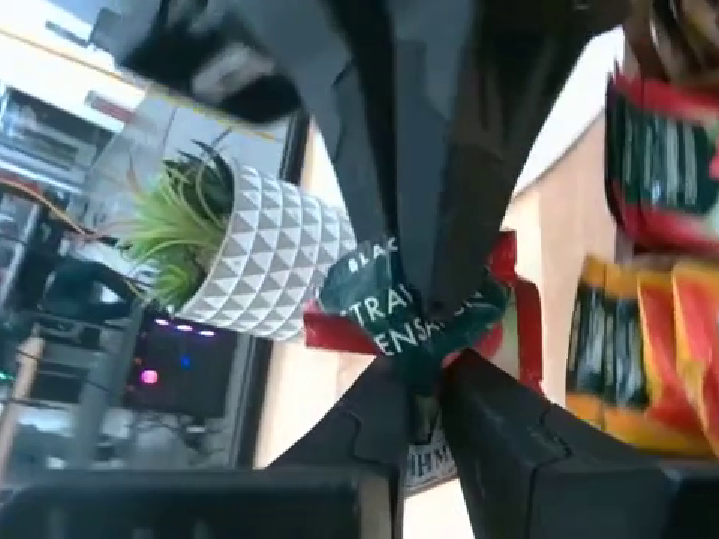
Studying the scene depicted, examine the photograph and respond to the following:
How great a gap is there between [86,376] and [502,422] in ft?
9.383

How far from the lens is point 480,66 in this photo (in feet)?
0.256

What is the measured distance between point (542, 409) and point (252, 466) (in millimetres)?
420

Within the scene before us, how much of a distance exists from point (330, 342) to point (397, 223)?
2.6 cm

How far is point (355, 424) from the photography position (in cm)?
6.8

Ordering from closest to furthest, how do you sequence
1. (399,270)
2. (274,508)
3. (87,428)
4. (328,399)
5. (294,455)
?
(274,508), (294,455), (399,270), (328,399), (87,428)

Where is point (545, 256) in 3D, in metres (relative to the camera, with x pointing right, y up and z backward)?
(0.099, 0.007, -0.253)

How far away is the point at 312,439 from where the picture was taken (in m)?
0.065

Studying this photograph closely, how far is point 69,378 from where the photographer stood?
2.461m

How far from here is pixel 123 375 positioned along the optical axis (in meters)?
2.318

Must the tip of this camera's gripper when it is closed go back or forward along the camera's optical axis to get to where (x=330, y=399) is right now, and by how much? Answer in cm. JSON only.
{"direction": "forward", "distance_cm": 26.2}

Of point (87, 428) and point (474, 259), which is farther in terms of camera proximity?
point (87, 428)

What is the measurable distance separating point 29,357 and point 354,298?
2707 millimetres

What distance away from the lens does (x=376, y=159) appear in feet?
0.259

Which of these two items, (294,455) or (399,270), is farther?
(399,270)

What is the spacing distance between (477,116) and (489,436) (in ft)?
0.167

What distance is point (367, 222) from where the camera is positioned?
83mm

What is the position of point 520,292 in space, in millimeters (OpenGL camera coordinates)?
(34, -5, -101)

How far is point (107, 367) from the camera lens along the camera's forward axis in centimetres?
238.4

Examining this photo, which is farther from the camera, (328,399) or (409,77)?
(328,399)

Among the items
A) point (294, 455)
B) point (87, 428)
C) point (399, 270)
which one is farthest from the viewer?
point (87, 428)

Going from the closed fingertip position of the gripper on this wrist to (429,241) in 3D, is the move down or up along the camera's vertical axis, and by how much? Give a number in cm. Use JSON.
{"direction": "up", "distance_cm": 2.5}

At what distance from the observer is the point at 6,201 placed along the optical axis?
8.181 ft

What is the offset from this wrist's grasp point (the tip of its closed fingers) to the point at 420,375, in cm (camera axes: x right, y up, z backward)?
(-0.3, 0.1, 2.3)

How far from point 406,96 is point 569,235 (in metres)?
0.193

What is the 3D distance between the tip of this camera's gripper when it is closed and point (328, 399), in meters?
0.278

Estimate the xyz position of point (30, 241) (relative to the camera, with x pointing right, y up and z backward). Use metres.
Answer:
(-1.685, 0.142, -2.534)
